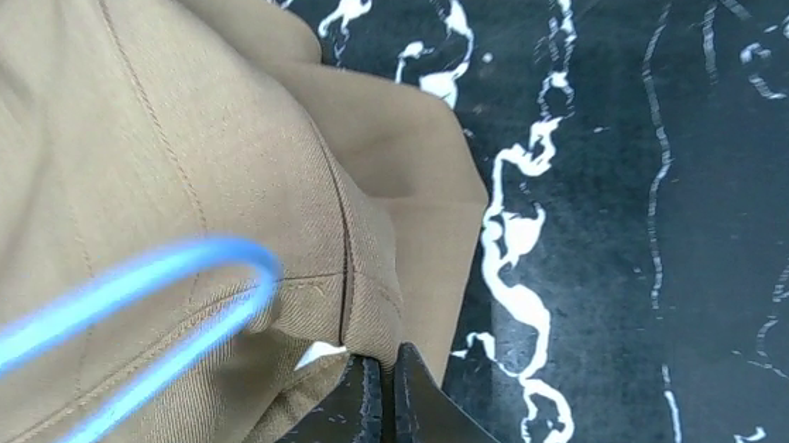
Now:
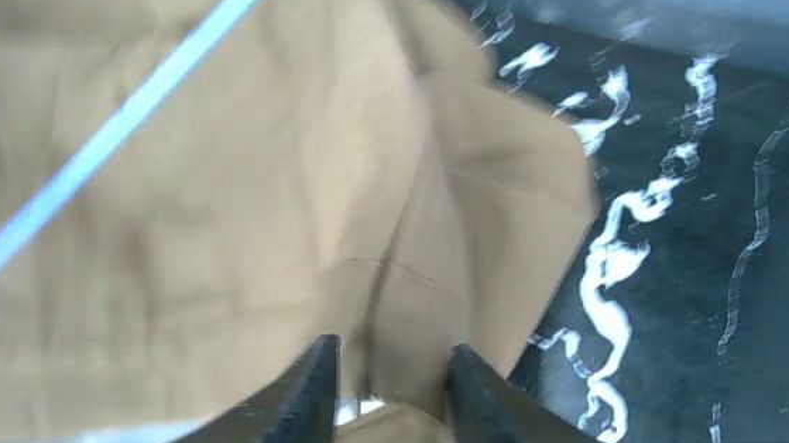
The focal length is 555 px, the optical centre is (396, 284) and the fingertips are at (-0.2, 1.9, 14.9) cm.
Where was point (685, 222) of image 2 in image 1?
[582, 164]
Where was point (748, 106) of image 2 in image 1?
[617, 6]
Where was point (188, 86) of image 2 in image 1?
out of view
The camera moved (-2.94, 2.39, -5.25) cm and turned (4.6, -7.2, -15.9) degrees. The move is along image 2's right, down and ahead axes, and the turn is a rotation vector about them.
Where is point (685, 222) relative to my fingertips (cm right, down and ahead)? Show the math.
In image 1: (582, 164)
Lens distortion: small
With the camera's turn undone = (582, 164) rotated by (-4.6, 7.2, 15.9) degrees = (681, 272)
Disparity in y = 272 - 222 = 50 px
Pixels from centre = 272 - 284 = -12 px
Depth = (focal length × move down - pixels from centre × move ahead) / disparity = (555 × 2.39 - (-12) × (-5.25)) / 50 = (1326.45 - 63) / 50 = 1263.45 / 50 = 25.3 cm
Right of the camera = (x - centre x) × depth / focal length = (685 - 396) × 25.3 / 555 = 13.2 cm
Down from the camera = (y - centre y) × depth / focal length = (222 - 284) × 25.3 / 555 = -2.8 cm
Offset = (right, down, depth) - fingertips = (13.2, -2.8, 25.3) - (-0.2, 1.9, 14.9) = (13.4, -4.7, 10.4) cm
Between the fingers? no
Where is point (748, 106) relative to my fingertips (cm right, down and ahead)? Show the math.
In image 1: (617, 6)
Lens distortion: small
With the camera's turn undone = (617, 6) rotated by (-4.6, 7.2, 15.9) degrees = (759, 125)
Disparity in y = 125 - 106 = 19 px
Pixels from centre = 125 - 284 = -159 px
Depth = (focal length × move down - pixels from centre × move ahead) / disparity = (555 × 2.39 - (-159) × (-5.25)) / 19 = (1326.45 - 834.75) / 19 = 491.7 / 19 = 25.9 cm
Right of the camera ≈ 16.7 cm
Down from the camera ≈ -8.4 cm
Offset = (right, down, depth) - fingertips = (16.7, -8.4, 25.9) - (-0.2, 1.9, 14.9) = (16.9, -10.3, 11.0) cm
Between the fingers? no
